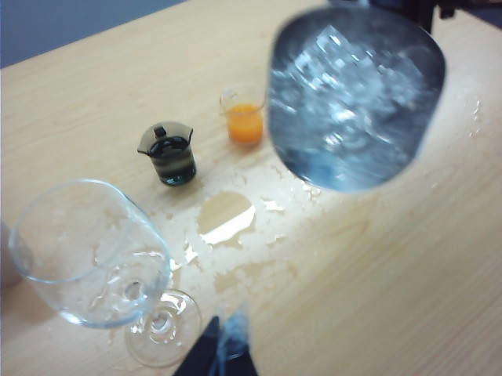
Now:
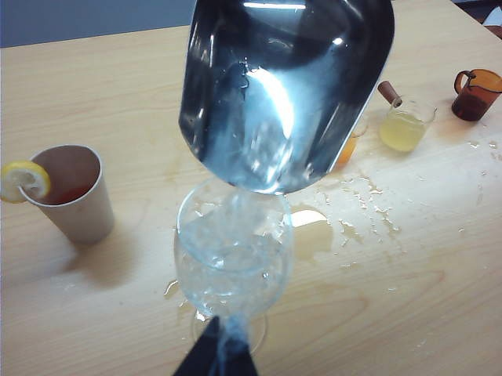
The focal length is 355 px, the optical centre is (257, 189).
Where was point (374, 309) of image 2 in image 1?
[303, 275]
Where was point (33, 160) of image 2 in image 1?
out of view
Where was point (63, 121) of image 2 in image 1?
out of view
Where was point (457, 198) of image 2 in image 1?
hidden
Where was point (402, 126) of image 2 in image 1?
hidden
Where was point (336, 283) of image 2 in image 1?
[264, 260]
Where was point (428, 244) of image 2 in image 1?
[348, 199]
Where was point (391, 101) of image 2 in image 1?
hidden
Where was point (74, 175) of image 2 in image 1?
out of view
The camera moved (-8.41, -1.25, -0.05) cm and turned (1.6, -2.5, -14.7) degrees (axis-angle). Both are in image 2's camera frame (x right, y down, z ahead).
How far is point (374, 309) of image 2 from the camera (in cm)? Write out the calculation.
Same point in image 1: (303, 275)
Lens distortion: small
With the camera's turn undone = (303, 275) rotated by (-1.6, 2.5, 14.7) degrees = (294, 297)
Disparity in x = 294 − 374 = -80 px
Pixels from centre = 294 − 257 = 37 px
Depth = (focal length × move right − pixels from centre × move ahead) ÷ disparity = (355 × (-8.41) − 37 × (-0.05)) ÷ (-80) = (-2985.55 − (-1.85)) ÷ (-80) = -2983.7 ÷ (-80) = 37.3 cm
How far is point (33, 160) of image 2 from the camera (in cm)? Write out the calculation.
Same point in image 1: out of view, so can't triangulate
Depth ≈ 34.4 cm
